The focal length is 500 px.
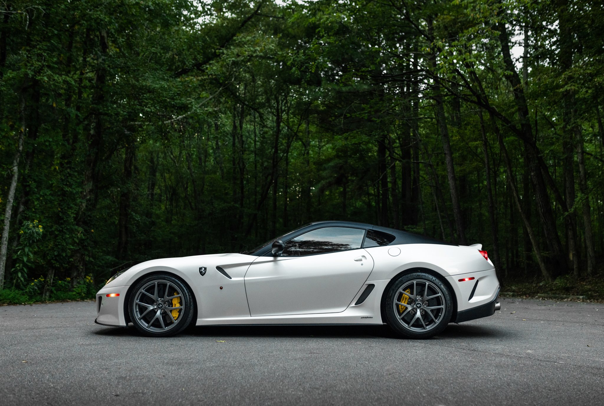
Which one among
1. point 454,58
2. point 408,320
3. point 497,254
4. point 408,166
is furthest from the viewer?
point 408,166

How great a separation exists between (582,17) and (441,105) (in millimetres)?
6168

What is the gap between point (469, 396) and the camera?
3.06m

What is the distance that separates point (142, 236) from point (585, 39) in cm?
1938

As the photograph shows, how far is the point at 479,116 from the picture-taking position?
1727cm

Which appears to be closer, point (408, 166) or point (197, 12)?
point (197, 12)

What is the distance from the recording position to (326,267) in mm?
5254

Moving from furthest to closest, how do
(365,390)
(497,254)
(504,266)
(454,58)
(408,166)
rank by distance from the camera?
(504,266), (408,166), (497,254), (454,58), (365,390)

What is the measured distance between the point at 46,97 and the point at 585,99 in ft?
42.0

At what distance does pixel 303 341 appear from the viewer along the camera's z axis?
5.01 m

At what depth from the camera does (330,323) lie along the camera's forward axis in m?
5.18

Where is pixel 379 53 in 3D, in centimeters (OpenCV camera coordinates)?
(245, -477, 1580)

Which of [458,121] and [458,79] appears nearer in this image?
[458,79]

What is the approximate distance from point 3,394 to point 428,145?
2285 centimetres

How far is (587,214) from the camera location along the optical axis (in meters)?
15.7

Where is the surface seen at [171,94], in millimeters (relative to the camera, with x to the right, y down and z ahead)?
(-3874, -3229, 14766)

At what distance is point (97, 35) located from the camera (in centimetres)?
1366

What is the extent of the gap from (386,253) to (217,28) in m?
17.5

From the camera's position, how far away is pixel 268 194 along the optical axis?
102 feet

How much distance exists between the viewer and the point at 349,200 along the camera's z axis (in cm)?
2569

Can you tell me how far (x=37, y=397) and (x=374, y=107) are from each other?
49.8 feet

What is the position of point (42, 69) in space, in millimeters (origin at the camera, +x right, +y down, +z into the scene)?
(-5714, -2946, 10945)

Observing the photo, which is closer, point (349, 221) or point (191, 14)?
point (349, 221)
